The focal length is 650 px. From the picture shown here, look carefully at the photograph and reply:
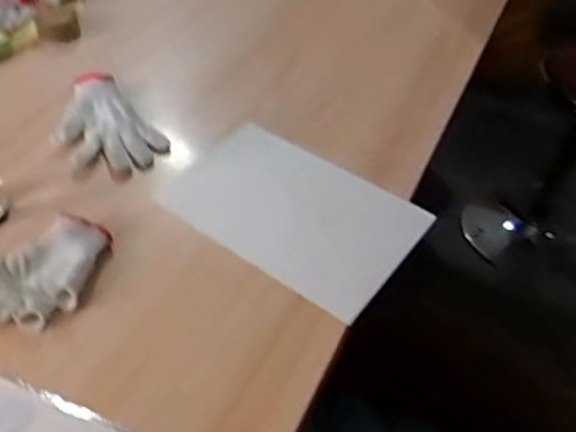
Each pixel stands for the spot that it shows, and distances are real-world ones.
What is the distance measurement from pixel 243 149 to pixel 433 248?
90.2 centimetres

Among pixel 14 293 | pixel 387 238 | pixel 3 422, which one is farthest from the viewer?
pixel 387 238

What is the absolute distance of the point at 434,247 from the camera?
66.14 inches

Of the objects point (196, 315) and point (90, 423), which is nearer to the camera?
point (90, 423)

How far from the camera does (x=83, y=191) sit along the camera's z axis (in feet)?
2.580

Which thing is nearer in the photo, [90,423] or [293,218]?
[90,423]

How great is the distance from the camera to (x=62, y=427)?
22.77 inches

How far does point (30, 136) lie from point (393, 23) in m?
0.743

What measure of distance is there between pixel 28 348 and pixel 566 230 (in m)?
1.520

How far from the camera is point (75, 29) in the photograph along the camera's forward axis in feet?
3.353

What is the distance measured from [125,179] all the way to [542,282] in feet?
3.996

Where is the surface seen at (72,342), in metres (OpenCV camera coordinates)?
(-0.219, 0.127, 0.652)

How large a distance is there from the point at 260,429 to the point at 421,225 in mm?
343

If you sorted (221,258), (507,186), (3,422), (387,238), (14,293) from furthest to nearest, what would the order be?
(507,186)
(387,238)
(221,258)
(14,293)
(3,422)

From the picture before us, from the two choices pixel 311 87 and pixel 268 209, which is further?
pixel 311 87

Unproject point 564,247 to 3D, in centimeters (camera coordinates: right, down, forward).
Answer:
(69.5, 7.6, 171.7)

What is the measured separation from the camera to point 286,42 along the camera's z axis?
1491 millimetres

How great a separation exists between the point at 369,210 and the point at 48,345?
42.7cm

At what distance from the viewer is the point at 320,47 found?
4.689 ft

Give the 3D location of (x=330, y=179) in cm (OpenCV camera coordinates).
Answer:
(5.4, -5.0, 86.5)

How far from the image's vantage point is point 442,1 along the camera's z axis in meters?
1.221

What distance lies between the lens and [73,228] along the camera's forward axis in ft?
2.335

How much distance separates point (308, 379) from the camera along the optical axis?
2.091 feet
